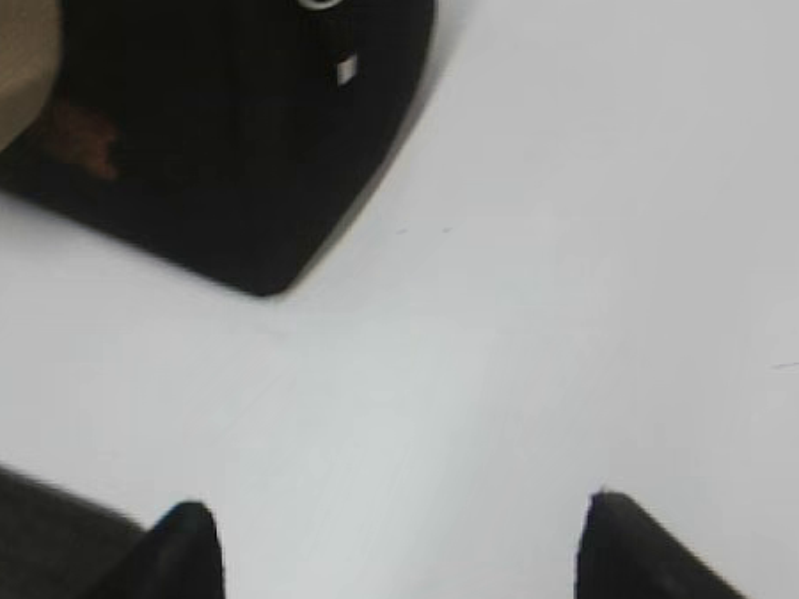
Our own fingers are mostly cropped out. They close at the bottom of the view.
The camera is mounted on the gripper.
1. State the gripper-frame displacement from the fingertips to the bag at (235, 137). Give it in m. No need to be exact. Format: JSON Positive means right and up and forward.
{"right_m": -0.06, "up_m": 0.03, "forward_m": 0.22}
